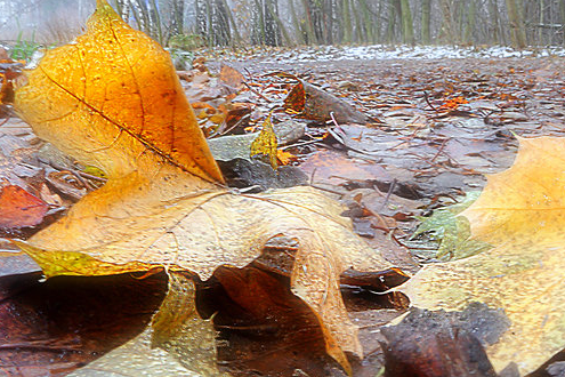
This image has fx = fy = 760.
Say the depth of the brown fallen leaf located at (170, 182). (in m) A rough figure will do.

0.22

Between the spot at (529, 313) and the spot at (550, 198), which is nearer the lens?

spot at (529, 313)

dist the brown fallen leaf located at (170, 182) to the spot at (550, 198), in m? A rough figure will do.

0.11

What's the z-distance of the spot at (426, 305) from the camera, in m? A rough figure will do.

0.19

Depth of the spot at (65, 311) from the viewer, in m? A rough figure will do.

0.21

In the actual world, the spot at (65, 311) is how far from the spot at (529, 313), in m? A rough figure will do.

0.12

